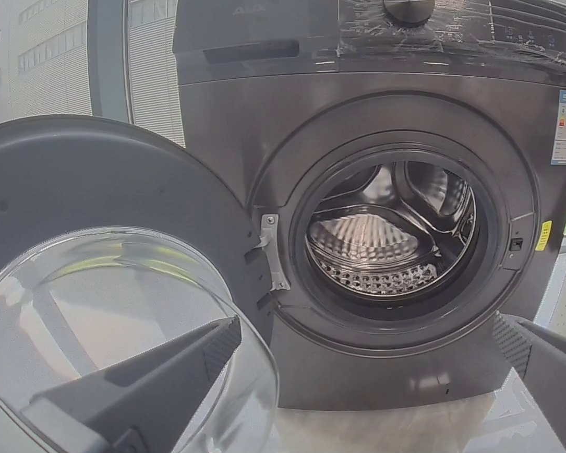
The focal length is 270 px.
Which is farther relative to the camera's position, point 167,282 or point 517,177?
point 517,177

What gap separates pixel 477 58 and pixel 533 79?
91mm

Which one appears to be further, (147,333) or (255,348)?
(255,348)

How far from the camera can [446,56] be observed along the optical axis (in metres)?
0.237

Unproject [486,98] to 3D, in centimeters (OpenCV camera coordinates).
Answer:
(24.6, -15.6, 24.8)

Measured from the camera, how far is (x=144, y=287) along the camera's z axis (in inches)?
9.29

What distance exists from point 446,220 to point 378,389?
455 millimetres

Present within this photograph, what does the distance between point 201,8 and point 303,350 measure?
0.573 m

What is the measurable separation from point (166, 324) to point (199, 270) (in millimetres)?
68

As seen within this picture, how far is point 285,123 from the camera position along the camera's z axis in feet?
1.076

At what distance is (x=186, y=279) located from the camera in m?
0.258

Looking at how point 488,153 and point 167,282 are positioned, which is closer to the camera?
point 167,282

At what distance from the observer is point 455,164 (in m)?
0.301

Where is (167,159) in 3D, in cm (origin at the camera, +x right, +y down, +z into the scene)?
(-10.9, -5.8, 24.9)

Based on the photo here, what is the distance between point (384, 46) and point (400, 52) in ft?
0.068

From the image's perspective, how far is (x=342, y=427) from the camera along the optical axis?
22.71 inches

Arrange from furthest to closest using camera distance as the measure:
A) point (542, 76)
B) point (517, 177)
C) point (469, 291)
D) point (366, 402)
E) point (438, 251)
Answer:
point (438, 251) > point (366, 402) > point (469, 291) > point (517, 177) > point (542, 76)

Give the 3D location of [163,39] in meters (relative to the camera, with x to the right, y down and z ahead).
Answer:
(-0.547, -0.741, 0.974)

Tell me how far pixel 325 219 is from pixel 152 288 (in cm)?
53.2

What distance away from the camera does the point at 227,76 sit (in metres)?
0.317

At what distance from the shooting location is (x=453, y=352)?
1.478 feet

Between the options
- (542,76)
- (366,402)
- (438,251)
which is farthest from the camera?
(438,251)

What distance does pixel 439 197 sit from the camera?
2.020 ft
